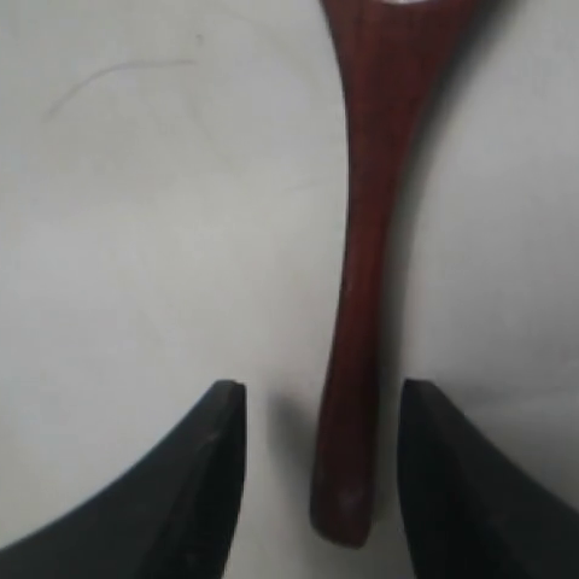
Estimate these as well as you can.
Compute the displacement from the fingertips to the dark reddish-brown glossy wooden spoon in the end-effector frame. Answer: Estimate: 1.1 cm to the right, 7.1 cm up and 0.2 cm back.
